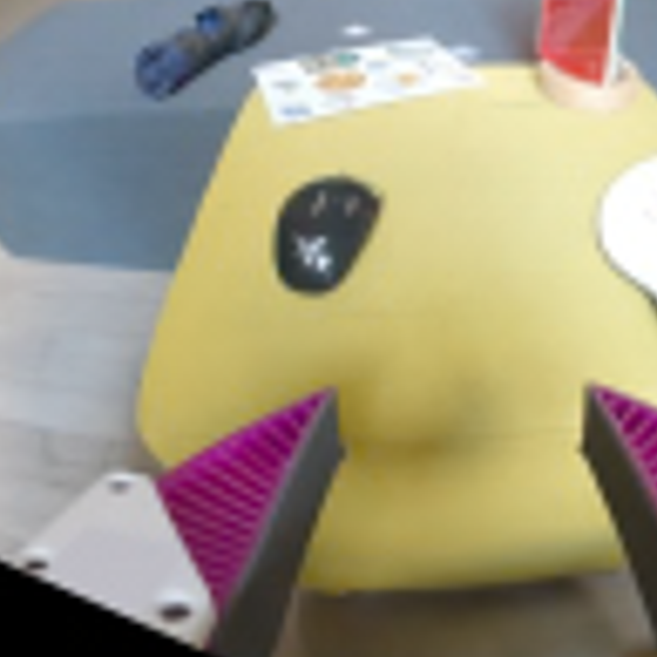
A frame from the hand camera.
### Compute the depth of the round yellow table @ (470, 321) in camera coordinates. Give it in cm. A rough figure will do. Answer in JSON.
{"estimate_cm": 34}

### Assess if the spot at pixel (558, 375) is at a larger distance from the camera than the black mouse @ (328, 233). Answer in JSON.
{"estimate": false}

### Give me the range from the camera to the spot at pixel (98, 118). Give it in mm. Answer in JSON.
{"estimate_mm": 703}

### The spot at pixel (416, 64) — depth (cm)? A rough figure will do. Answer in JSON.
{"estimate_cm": 56}

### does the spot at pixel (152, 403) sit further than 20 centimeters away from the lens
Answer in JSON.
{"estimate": true}

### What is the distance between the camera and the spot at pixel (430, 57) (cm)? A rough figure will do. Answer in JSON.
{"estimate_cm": 57}

